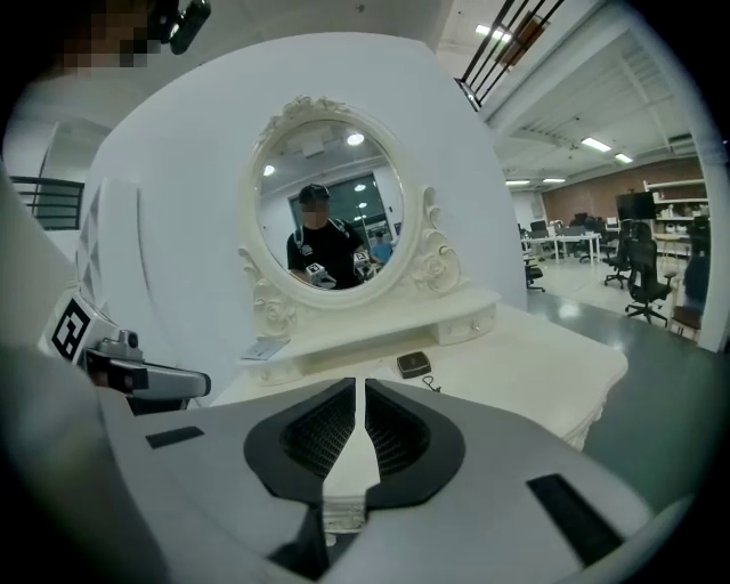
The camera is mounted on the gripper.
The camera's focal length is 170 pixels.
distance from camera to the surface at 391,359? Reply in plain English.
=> The distance between the lens and the surface at 391,359 is 426 mm.
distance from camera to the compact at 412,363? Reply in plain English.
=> The distance between the lens and the compact at 412,363 is 357 mm.
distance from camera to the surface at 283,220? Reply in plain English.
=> The distance between the lens and the surface at 283,220 is 492 mm.
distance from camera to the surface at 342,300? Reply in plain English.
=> The distance between the lens and the surface at 342,300 is 494 mm.
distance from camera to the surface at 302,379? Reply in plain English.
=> The distance between the lens and the surface at 302,379 is 437 mm.
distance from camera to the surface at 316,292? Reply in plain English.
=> The distance between the lens and the surface at 316,292 is 493 mm.
